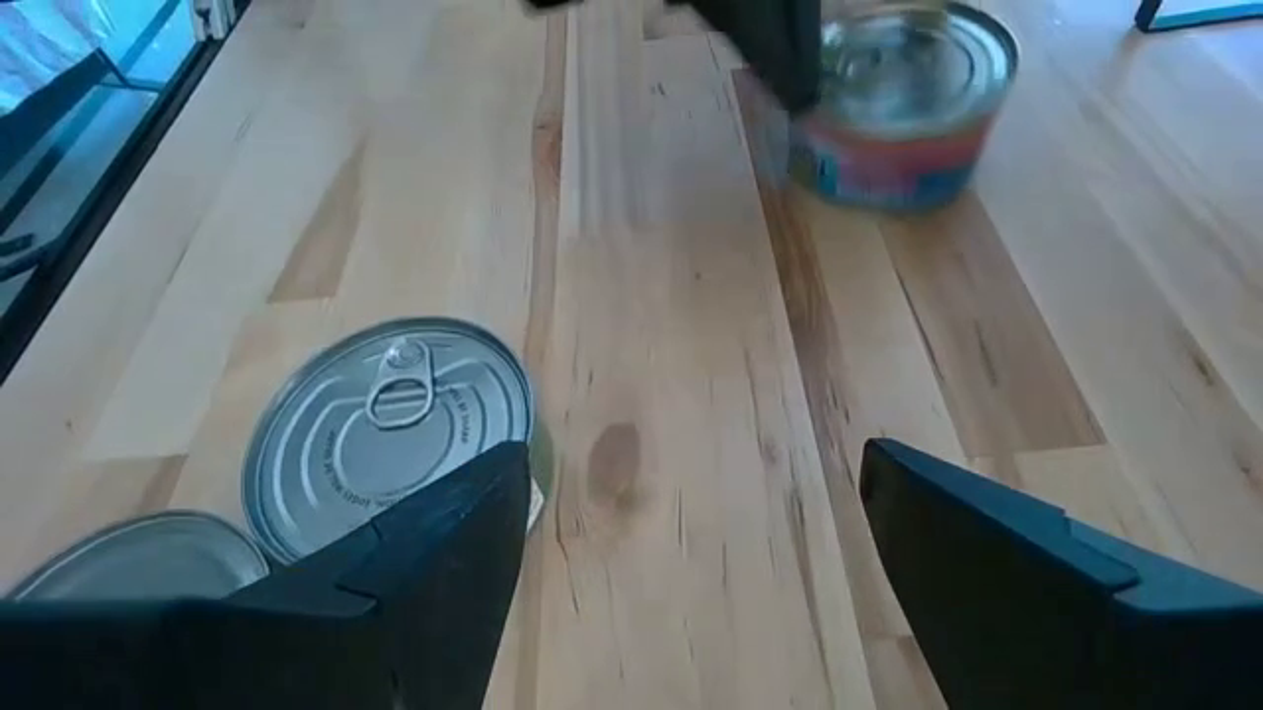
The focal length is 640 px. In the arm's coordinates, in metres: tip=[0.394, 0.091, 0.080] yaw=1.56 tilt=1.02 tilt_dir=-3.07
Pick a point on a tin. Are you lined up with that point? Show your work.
Tin: pixel (918, 58)
Going straight down, the gripper lands at: (721, 612)
Gap right in the picture: about 0.092 m
Gap up in the picture: about 0.196 m
Picture right, in the arm's axes = (cos(yaw), sin(yaw)) = (cos(1.56), sin(1.56)) = (0.011, 1.000)
Picture up, in the arm's axes = (-sin(yaw), cos(yaw)) = (-1.000, 0.011)
Move = gap right * picture right + gap up * picture up = 0.092 * (0.011, 1.000) + 0.196 * (-1.000, 0.011) = (-0.195, 0.094) m
Target = tip + move = (0.394, 0.091) + (-0.195, 0.094) = (0.199, 0.185) m
Distance to move = sqrt((-0.195)^2 + 0.094^2) = 0.216 m
Lined up (within 0.02 m)? 0.216 >= 0.02, so no
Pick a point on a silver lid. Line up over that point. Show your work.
Silver lid: pixel (168, 555)
Going straight down, the gripper lands at: (721, 612)
Gap right in the picture: about -0.148 m
Gap up in the picture: about 0.009 m
Picture right, in the arm's axes = (cos(yaw), sin(yaw)) = (cos(1.56), sin(1.56)) = (0.011, 1.000)
Picture up, in the arm's axes = (-sin(yaw), cos(yaw)) = (-1.000, 0.011)
Move = gap right * picture right + gap up * picture up = -0.148 * (0.011, 1.000) + 0.009 * (-1.000, 0.011) = (-0.011, -0.148) m
Target = tip + move = (0.394, 0.091) + (-0.011, -0.148) = (0.383, -0.057) m
Distance to move = sqrt((-0.011)^2 + (-0.148)^2) = 0.148 m
Lined up to begin with (within 0.02 m)? 0.148 >= 0.02, so no
